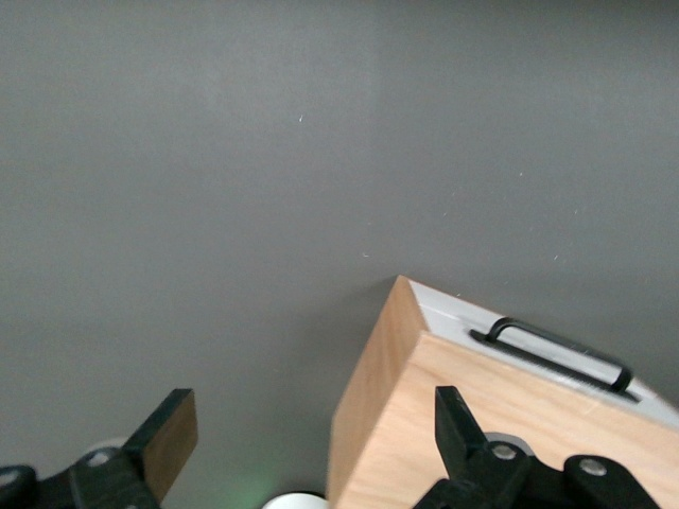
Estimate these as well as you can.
Camera distance of the drawer box at (414, 414)?
Answer: 40.6 centimetres.
What's the depth to the surface at (367, 401)?
Answer: 47.9 centimetres.
So how far away from us is the surface at (183, 79) in this picture?
Answer: 53.3 centimetres.
Which has the larger distance to the camera, the surface at (255, 126) or the surface at (249, 361)?
Answer: The surface at (249, 361).
Say how far the surface at (249, 361) is from the drawer box at (414, 414).
Answer: 30.9 centimetres.
Let me know the depth of the surface at (233, 256).
Answer: 58.9 centimetres.
The surface at (153, 489) — depth?
Answer: 12.0 centimetres.
I need to know: is the surface at (325, 362) over 25 centimetres from the camera?
Answer: Yes.
